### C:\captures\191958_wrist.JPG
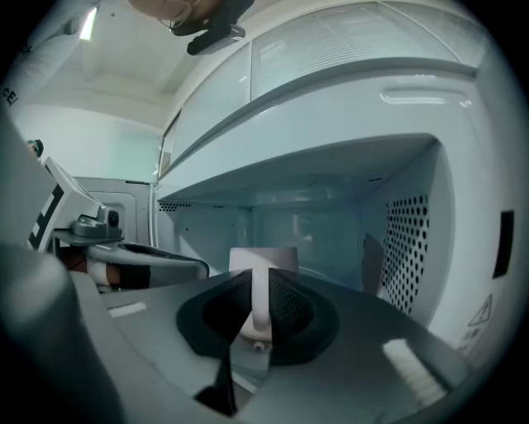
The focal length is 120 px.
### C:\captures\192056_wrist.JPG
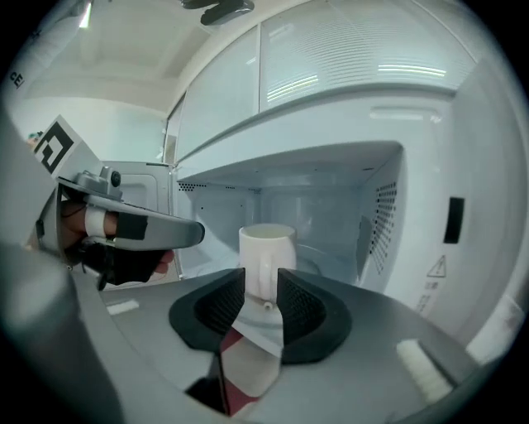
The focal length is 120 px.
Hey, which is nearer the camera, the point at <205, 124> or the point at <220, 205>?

The point at <220, 205>

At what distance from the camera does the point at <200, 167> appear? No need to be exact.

16 cm

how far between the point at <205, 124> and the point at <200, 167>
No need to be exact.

95 cm

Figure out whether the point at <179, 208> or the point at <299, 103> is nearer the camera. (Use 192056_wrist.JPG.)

The point at <299, 103>

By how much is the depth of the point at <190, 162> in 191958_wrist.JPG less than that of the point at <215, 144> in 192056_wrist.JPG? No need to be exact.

2 cm

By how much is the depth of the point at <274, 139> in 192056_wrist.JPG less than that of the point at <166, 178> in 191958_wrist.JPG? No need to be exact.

7 cm

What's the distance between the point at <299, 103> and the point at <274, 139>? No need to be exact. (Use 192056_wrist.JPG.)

3 cm

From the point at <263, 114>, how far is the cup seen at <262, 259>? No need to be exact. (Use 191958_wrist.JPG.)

11 cm

